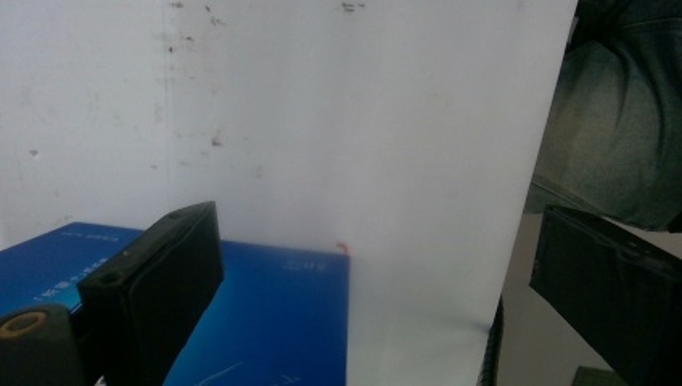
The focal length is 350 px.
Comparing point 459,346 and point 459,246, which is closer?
point 459,246

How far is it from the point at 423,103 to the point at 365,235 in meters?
0.118

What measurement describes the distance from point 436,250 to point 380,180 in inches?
3.12

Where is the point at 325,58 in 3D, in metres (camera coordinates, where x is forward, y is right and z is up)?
(0.263, -0.012, 0.102)

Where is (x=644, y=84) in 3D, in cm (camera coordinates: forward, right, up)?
(36.0, 31.5, 11.3)

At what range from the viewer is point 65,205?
0.985 ft

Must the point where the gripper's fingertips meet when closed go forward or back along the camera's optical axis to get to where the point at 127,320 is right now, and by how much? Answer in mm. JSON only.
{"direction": "back", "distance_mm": 53}

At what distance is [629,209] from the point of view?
1.331 ft

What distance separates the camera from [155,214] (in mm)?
300

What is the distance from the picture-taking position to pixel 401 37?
0.258m

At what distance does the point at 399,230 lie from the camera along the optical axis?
0.298 m

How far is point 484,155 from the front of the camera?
0.279m

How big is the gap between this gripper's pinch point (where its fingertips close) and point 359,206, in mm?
179

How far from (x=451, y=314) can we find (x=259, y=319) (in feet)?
0.621

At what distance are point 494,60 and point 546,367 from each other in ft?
3.879

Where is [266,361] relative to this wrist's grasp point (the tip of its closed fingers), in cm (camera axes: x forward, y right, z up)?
(6.4, -4.8, -7.8)

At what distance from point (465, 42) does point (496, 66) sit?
1.17 inches

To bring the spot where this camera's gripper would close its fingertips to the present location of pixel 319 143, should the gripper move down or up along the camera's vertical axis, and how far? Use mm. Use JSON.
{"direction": "up", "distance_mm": 47}

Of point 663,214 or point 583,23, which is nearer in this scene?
point 663,214

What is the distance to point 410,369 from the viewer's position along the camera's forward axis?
337 millimetres

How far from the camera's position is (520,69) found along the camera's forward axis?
0.858 feet

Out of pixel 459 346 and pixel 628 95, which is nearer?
pixel 459 346

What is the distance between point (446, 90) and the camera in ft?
0.875

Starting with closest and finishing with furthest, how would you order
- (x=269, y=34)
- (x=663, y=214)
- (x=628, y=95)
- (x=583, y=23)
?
(x=269, y=34) < (x=628, y=95) < (x=663, y=214) < (x=583, y=23)

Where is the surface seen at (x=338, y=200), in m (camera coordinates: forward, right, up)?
(0.292, -0.002, -0.006)

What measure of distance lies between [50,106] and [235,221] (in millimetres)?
172

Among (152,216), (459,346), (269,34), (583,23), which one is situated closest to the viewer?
(269,34)
